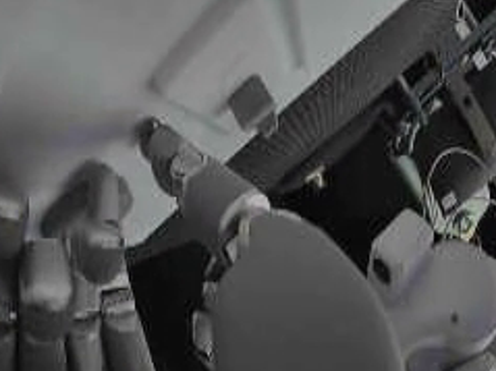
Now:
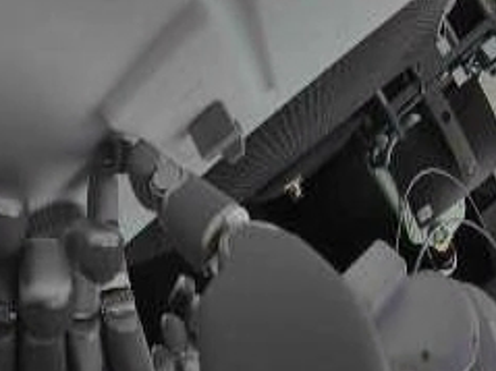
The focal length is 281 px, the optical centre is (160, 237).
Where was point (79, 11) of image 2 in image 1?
out of view
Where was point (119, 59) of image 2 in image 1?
[170, 32]
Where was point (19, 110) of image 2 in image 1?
[78, 78]
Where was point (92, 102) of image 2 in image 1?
[143, 74]
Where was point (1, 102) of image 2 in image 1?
[62, 69]
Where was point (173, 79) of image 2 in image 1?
[218, 53]
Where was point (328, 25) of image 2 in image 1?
[354, 5]
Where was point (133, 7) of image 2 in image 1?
out of view
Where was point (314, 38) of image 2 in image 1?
[341, 17]
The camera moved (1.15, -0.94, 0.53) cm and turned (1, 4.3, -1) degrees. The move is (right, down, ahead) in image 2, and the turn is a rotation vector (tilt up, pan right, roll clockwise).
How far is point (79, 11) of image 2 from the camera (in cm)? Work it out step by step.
Same point in image 1: out of view, so can't triangulate
Depth ≈ 6.3 cm
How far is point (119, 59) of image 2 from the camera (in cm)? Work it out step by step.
Same point in image 1: (170, 32)
Lens distortion: too large to triangulate
Depth ≈ 8.5 cm
